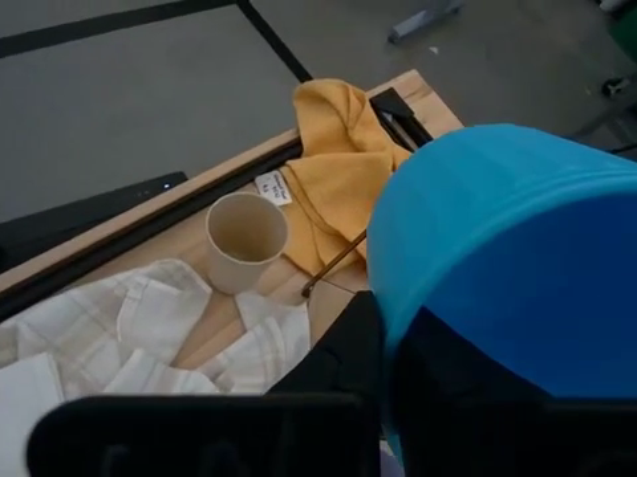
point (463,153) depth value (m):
0.1
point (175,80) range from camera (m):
1.6
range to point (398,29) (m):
2.2
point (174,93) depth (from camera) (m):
1.6
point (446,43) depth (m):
2.5
